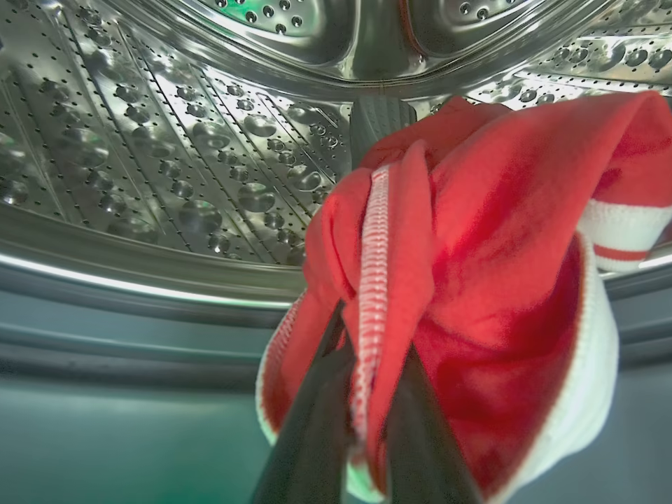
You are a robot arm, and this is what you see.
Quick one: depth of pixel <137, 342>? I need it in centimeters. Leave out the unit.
13.4
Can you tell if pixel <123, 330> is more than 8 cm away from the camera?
yep
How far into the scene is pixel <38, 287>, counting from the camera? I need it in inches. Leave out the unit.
5.0
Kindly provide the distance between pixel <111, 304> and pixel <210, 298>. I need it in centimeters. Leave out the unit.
3.4
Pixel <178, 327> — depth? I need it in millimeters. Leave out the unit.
141
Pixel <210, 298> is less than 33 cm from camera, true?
yep
